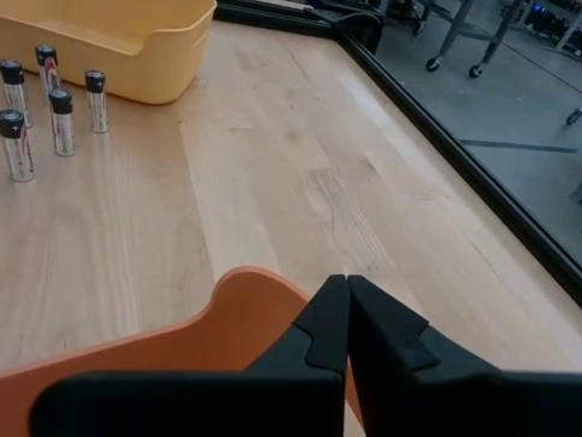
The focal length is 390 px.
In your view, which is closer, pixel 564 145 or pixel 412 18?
pixel 564 145

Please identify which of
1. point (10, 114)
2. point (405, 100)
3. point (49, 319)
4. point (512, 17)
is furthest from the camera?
point (512, 17)

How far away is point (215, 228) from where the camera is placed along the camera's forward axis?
285 millimetres

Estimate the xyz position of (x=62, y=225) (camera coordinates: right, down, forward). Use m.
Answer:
(-0.144, 0.004, 0.255)

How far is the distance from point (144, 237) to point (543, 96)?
4115 millimetres

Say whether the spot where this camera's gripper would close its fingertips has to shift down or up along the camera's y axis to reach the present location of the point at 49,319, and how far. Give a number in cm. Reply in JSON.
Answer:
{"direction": "down", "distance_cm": 3.4}

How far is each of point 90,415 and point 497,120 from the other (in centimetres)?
313.6

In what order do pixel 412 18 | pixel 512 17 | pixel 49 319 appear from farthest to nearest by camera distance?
1. pixel 412 18
2. pixel 512 17
3. pixel 49 319

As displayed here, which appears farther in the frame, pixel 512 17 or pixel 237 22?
pixel 512 17

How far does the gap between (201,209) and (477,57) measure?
4.01 meters

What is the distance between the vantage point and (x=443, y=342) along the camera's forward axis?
6.6 cm

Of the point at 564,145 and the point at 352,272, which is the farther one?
the point at 564,145

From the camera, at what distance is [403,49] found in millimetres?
3362

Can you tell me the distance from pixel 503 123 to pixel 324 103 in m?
2.74

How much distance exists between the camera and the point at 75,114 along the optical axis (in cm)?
34.2

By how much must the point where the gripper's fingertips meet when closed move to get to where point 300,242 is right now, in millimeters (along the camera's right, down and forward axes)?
(-9, -1, 187)

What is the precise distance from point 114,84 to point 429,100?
8.698ft

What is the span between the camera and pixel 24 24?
332 millimetres

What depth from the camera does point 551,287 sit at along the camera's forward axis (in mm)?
328

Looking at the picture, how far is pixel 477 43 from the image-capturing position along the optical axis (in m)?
3.65

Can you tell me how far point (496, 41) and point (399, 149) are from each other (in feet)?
11.56

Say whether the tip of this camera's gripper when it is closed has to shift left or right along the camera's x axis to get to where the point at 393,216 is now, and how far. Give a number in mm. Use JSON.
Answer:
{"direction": "right", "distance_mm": 75}

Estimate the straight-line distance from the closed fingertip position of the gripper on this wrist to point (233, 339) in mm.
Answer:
88

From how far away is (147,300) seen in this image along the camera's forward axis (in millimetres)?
230

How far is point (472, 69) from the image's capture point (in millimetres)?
3272

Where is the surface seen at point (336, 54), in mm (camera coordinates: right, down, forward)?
(73, -260, 619)

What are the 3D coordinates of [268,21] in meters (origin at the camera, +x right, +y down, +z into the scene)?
(-0.035, -0.311, 0.621)
